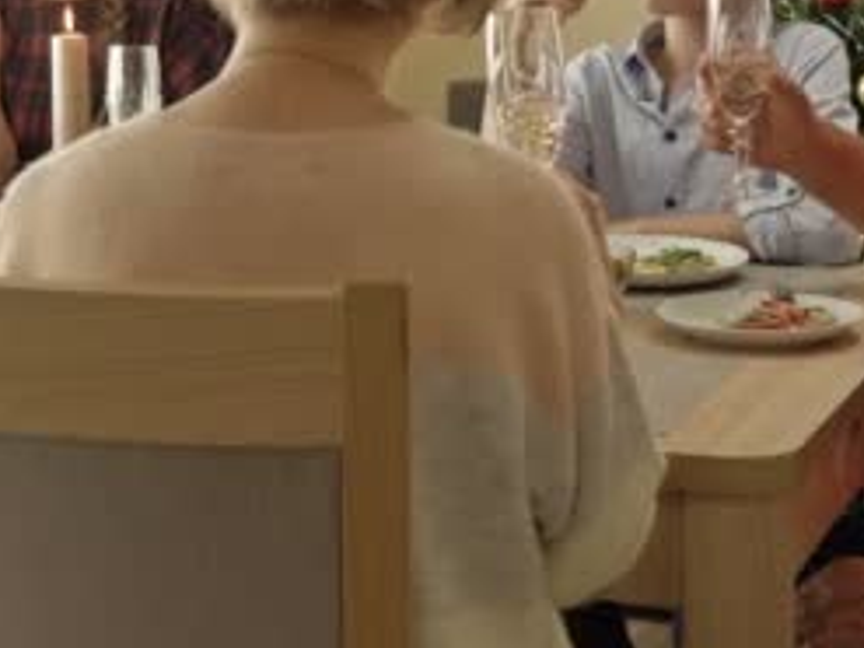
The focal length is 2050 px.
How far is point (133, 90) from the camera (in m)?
2.25
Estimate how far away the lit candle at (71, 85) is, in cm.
237.9
